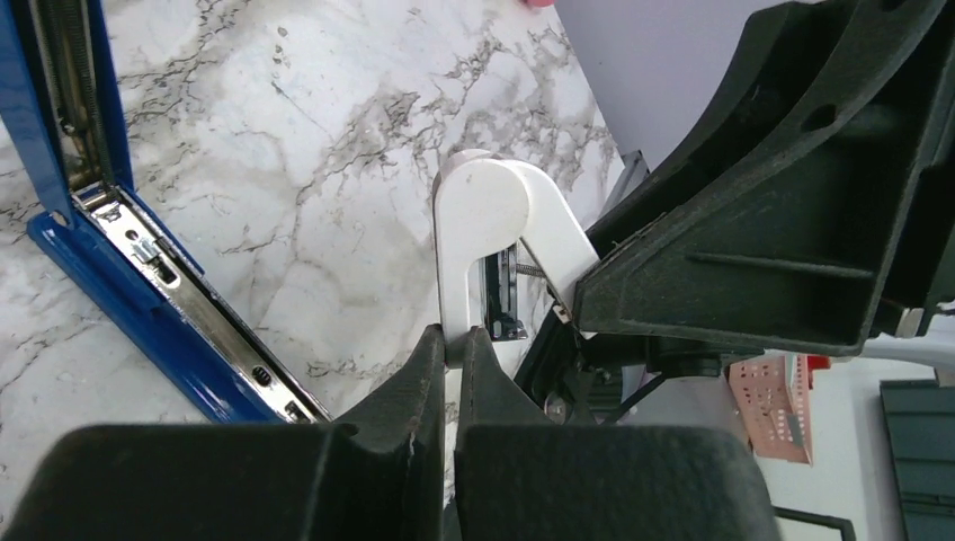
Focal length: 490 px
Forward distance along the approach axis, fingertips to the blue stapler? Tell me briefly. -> 1.4 inches more.
